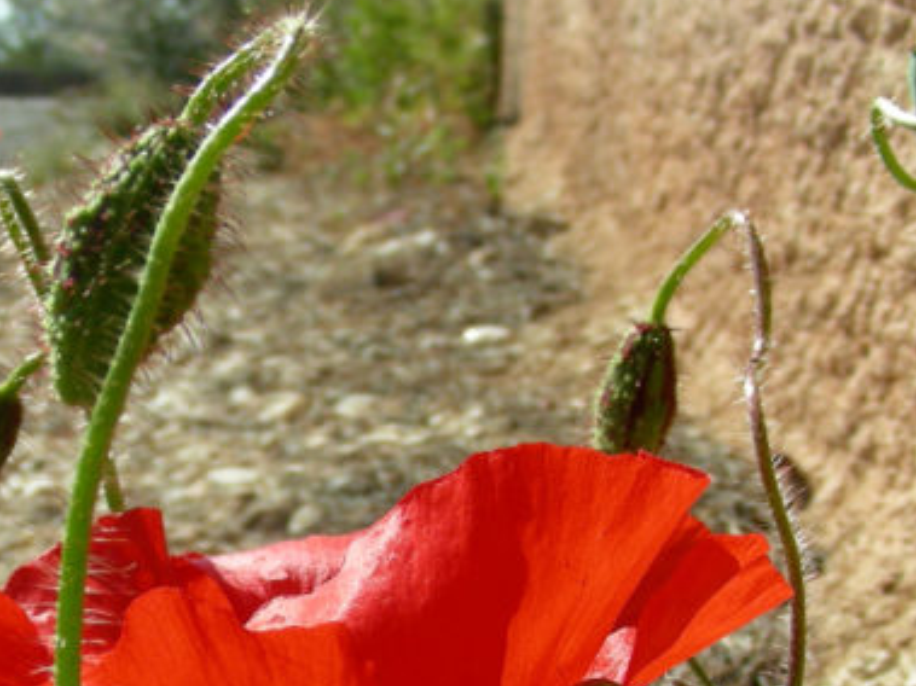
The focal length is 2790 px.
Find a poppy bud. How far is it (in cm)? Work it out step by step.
Position in the image: (124, 257)
Edge pixels: (61, 399), (182, 126)
Size in the image = sqrt((182 - 61)^2 + (399 - 126)^2) = 299 px
Actual size: about 2.1 cm
Depth = focal length * actual size / size in the image = 2790 * 2.1 / 299 = 19.6 cm
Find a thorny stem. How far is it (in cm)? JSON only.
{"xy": [76, 597], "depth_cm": 19.1}
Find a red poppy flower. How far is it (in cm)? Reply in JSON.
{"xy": [312, 670], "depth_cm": 19.5}
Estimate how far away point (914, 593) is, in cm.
35.2
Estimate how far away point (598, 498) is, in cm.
21.0
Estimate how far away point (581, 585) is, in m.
0.21
